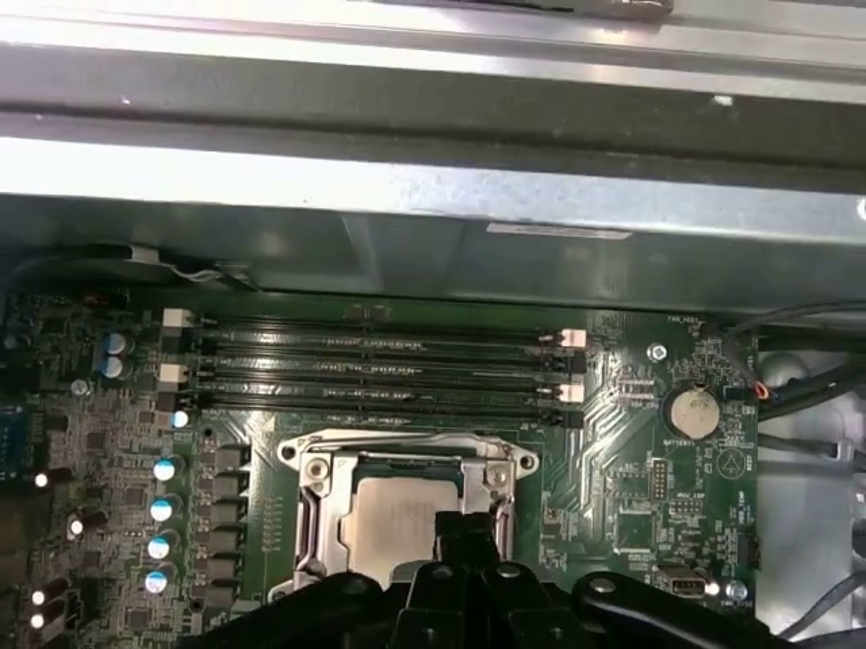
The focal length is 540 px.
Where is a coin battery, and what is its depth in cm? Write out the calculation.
Position in the image: (693, 410)
Edges: (661, 411), (720, 411)
Apparent size = 720 − 661 = 59 px
Real size ≈ 2.3 cm
Distance = focal length × real size / apparent size = 540 × 2.3 / 59 = 21.1 cm
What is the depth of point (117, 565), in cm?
20.4
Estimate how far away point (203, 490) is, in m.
0.207
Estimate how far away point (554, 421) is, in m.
0.201
